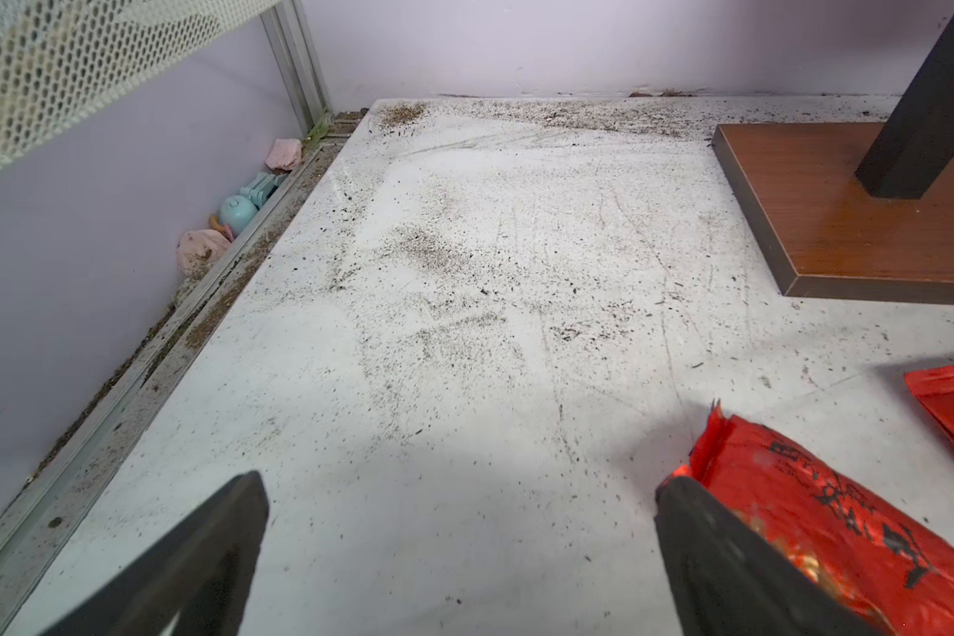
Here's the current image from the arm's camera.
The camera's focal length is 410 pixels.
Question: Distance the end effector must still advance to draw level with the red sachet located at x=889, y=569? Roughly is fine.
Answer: 0.01 meters.

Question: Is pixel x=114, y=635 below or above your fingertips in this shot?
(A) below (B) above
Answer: A

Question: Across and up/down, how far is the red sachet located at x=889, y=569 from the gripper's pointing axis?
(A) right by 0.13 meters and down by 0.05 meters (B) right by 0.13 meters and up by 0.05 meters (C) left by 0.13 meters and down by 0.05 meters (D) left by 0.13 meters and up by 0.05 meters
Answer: A

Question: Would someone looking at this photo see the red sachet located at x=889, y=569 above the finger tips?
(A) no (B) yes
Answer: A

